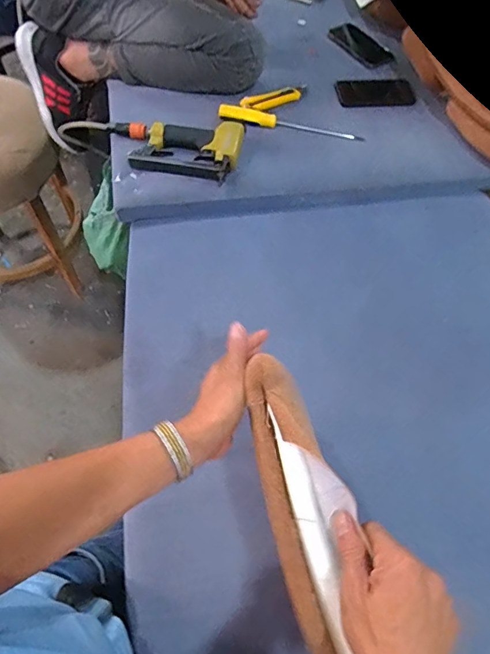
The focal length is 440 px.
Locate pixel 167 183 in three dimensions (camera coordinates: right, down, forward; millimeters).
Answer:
(-141, -261, 801)

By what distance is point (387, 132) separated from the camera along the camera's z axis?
0.879 metres

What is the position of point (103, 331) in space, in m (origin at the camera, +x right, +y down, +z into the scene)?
(-0.508, 0.016, 1.580)

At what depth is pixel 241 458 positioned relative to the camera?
60.5cm

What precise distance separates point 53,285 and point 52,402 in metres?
0.472

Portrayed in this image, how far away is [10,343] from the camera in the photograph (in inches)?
59.95

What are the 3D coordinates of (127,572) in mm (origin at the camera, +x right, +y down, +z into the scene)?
(-151, 317, 568)

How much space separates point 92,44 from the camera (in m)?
0.890

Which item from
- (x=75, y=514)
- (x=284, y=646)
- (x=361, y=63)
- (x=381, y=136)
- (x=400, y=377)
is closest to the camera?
(x=75, y=514)

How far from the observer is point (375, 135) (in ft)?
2.868

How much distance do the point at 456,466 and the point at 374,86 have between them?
0.785 m

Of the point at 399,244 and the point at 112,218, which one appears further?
the point at 112,218

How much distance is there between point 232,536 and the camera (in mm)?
578

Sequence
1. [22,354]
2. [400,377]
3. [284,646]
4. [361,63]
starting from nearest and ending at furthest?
[284,646] < [400,377] < [361,63] < [22,354]

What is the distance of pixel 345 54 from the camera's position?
1000mm

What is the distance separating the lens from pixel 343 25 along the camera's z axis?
3.465ft

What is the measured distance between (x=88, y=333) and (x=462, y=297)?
1237 millimetres

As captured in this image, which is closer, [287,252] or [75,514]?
[75,514]

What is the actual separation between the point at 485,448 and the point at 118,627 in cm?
56.5

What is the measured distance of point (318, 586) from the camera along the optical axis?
1.202ft

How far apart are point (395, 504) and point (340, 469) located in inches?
3.87

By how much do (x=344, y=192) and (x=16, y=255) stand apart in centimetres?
136.5

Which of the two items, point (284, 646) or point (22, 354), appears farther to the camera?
point (22, 354)
